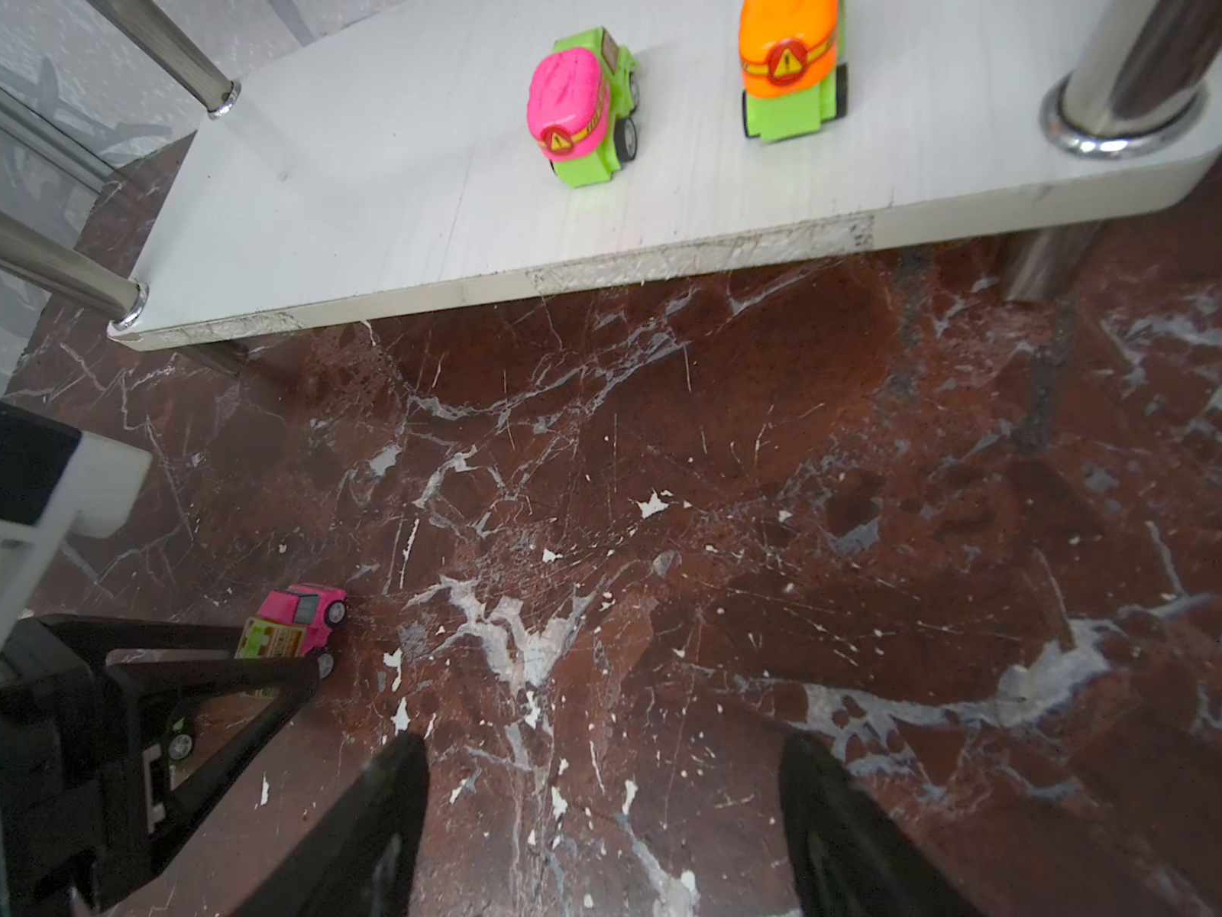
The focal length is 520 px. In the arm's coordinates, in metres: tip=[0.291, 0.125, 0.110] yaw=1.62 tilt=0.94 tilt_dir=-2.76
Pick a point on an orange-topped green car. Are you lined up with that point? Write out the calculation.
Orange-topped green car: at (791, 33)
Where the gripper would land if it went straight down: (709, 727)
Offset right in the picture ≈ 0.059 m
Offset up in the picture ≈ 0.156 m
Picture right, in the arm's axes = (cos(yaw), sin(yaw)) = (cos(1.62), sin(1.62)) = (-0.049, 0.999)
Picture up, in the arm's axes = (-sin(yaw), cos(yaw)) = (-0.999, -0.049)
Move = offset right × picture right + offset up × picture up = 0.059 × (-0.049, 0.999) + 0.156 × (-0.999, -0.049) = (-0.159, 0.051) m
New position = tip + move = (0.291, 0.125) + (-0.159, 0.051) = (0.132, 0.176) m
Length of the move = √((-0.159)² + 0.051²) = 0.167 m
Lined up (within 0.02 m)? 0.167 ≥ 0.02, so no
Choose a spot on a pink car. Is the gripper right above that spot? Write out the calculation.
Pink car: at (307, 606)
Where the gripper would land if it went straight down: (709, 727)
Offset right in the picture ≈ -0.182 m
Offset up in the picture ≈ 0.048 m
Picture right, in the arm's axes = (cos(yaw), sin(yaw)) = (cos(1.62), sin(1.62)) = (-0.049, 0.999)
Picture up, in the arm's axes = (-sin(yaw), cos(yaw)) = (-0.999, -0.049)
Move = offset right × picture right + offset up × picture up = -0.182 × (-0.049, 0.999) + 0.048 × (-0.999, -0.049) = (-0.039, -0.184) m
New position = tip + move = (0.291, 0.125) + (-0.039, -0.184) = (0.252, -0.059) m
Length of the move = √((-0.039)² + (-0.184)²) = 0.188 m
Lined up (within 0.02 m)? 0.188 ≥ 0.02, so no
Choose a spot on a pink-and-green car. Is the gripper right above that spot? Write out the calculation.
Pink-and-green car: at (582, 90)
Where the gripper would land if it went straight down: (709, 727)
Offset right in the picture ≈ -0.001 m
Offset up in the picture ≈ 0.174 m
Picture right, in the arm's axes = (cos(yaw), sin(yaw)) = (cos(1.62), sin(1.62)) = (-0.049, 0.999)
Picture up, in the arm's axes = (-sin(yaw), cos(yaw)) = (-0.999, -0.049)
Move = offset right × picture right + offset up × picture up = -0.001 × (-0.049, 0.999) + 0.174 × (-0.999, -0.049) = (-0.174, -0.010) m
New position = tip + move = (0.291, 0.125) + (-0.174, -0.010) = (0.117, 0.115) m
Length of the move = √((-0.174)² + (-0.010)²) = 0.174 m
Lined up (within 0.02 m)? 0.174 ≥ 0.02, so no
